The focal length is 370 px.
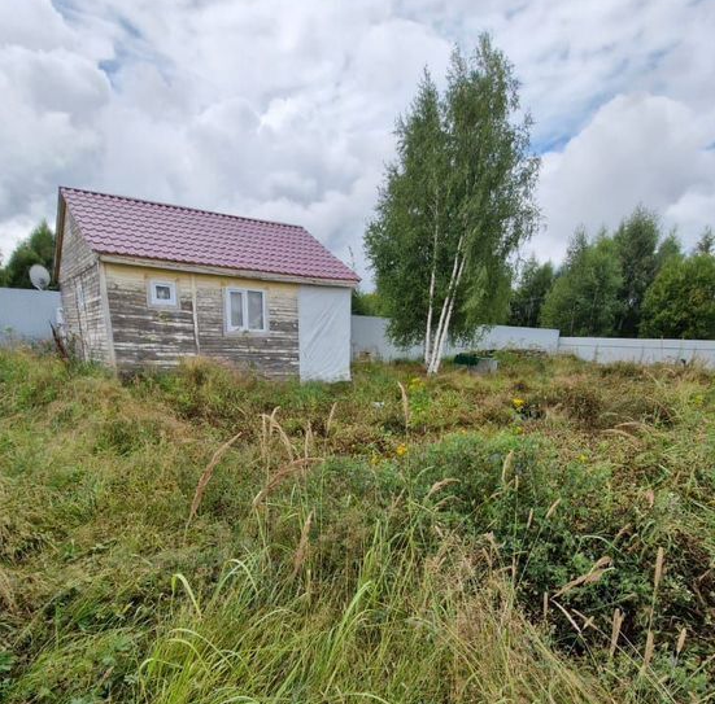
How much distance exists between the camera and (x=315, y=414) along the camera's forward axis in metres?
6.62

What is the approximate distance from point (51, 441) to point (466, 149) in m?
11.3

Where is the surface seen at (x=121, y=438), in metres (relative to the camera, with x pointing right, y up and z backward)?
(-2.58, -0.91, -4.13)

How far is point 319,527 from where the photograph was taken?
7.55ft

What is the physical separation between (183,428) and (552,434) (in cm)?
443

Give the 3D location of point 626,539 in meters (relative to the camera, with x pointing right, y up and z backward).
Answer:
(1.61, -1.11, -2.37)

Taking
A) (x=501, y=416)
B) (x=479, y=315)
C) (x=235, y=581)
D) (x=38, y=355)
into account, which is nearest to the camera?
(x=235, y=581)

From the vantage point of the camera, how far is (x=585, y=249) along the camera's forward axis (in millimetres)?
21310

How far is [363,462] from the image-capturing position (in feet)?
11.0

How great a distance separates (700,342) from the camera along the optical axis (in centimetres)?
1483

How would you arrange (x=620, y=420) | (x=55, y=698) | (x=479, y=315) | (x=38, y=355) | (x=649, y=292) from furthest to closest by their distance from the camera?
(x=649, y=292), (x=479, y=315), (x=38, y=355), (x=620, y=420), (x=55, y=698)

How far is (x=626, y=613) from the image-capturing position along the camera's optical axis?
6.90 ft

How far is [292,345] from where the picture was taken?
372 inches

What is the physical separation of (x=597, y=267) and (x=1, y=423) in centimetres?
2466

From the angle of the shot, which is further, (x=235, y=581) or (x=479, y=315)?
(x=479, y=315)

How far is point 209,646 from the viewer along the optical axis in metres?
1.72

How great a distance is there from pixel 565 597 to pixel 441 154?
10.9 metres

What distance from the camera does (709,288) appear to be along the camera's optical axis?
56.3 ft

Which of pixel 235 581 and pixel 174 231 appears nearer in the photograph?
pixel 235 581

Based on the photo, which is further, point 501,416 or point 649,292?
point 649,292

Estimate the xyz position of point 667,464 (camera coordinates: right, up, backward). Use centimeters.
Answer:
(267, -94, -335)

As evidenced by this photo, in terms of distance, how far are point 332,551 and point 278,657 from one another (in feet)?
1.94

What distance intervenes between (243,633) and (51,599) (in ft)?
3.35
